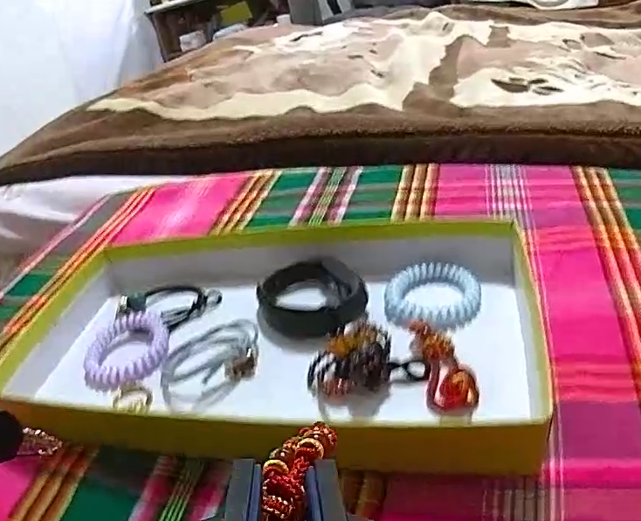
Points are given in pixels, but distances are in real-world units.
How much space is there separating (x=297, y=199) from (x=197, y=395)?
0.712ft

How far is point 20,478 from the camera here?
0.23 metres

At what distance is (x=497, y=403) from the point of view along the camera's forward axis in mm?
223

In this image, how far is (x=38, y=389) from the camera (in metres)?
0.28

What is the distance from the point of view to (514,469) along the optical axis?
18.8cm

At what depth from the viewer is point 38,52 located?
1709mm

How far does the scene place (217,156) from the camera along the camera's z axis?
648 mm

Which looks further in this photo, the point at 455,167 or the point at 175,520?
the point at 455,167

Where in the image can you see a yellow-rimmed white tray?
(265, 435)

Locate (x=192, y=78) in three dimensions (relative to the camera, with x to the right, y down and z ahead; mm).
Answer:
(-274, -412, 1130)

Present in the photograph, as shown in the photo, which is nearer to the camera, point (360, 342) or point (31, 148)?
point (360, 342)

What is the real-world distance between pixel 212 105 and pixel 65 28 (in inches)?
54.28

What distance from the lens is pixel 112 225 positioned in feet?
1.55

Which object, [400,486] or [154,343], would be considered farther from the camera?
[154,343]

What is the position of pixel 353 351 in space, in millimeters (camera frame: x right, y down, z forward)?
(15, 40, 237)

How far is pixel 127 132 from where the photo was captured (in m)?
0.83

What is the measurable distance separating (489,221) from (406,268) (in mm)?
57

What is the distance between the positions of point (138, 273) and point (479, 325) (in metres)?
0.23
